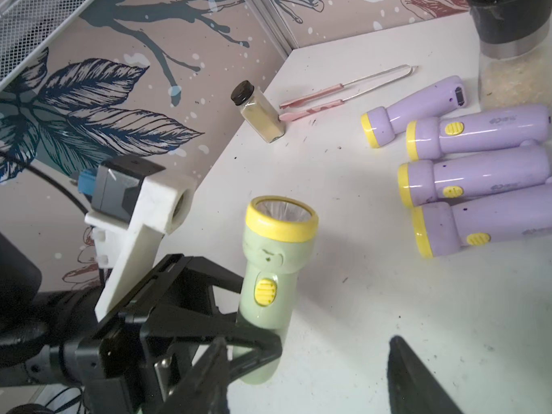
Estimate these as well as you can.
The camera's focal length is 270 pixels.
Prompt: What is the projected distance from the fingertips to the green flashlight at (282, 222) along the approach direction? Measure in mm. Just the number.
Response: 69

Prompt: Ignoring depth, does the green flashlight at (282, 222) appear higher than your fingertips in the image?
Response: yes

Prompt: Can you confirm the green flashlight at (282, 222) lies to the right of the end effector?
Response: no

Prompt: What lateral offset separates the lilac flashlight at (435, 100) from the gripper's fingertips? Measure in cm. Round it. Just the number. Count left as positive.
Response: -15

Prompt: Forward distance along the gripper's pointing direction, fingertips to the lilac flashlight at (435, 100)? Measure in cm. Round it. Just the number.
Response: 27

